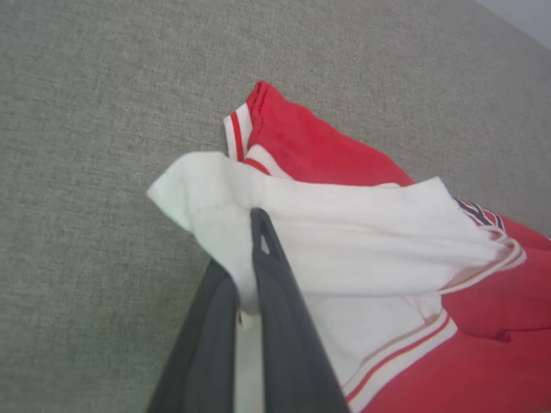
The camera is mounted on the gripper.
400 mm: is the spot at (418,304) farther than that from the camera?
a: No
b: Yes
a: No

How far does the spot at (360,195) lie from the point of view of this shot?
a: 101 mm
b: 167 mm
b: 167 mm

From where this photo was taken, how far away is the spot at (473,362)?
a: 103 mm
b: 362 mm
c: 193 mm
c: 193 mm

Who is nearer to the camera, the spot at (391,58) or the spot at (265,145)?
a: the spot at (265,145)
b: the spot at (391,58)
a: the spot at (265,145)

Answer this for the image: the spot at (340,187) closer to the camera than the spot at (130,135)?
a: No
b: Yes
a: No

